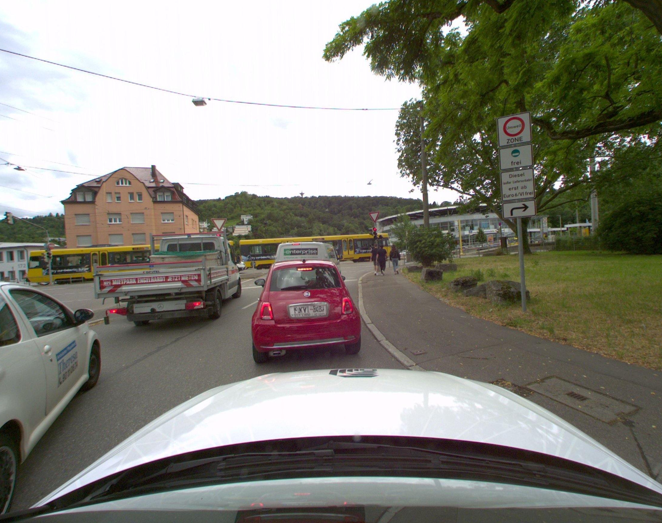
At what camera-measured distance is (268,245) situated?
118ft

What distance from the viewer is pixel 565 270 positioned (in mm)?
10814

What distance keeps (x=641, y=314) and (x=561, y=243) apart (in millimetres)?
31516

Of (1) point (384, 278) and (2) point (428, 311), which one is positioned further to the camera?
(1) point (384, 278)

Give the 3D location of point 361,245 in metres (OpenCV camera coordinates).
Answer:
(3.91, -1.96, 36.97)

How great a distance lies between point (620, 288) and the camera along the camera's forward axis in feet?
22.1

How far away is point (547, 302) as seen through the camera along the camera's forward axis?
19.9ft

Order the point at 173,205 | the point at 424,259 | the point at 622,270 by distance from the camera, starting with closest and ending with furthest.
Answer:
the point at 622,270, the point at 424,259, the point at 173,205

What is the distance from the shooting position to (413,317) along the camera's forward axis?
6.25 meters

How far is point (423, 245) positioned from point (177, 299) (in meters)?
14.1

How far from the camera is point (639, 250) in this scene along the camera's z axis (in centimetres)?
1788

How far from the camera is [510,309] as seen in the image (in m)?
5.99

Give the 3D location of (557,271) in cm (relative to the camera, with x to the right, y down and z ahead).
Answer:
(872, 40, 1071)

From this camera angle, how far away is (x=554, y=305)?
19.0ft

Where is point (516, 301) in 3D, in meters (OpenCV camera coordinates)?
(4.11, 0.87, 6.23)

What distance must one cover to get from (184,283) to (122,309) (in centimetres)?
135

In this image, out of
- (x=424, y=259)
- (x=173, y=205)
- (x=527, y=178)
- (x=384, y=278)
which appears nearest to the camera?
(x=527, y=178)

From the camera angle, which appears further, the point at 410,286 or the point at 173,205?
the point at 173,205

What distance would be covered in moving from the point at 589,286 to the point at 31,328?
34.1ft

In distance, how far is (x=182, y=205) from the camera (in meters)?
50.3

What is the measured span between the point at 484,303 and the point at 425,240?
442 inches

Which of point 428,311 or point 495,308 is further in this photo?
point 428,311

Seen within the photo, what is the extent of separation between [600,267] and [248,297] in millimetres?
13601
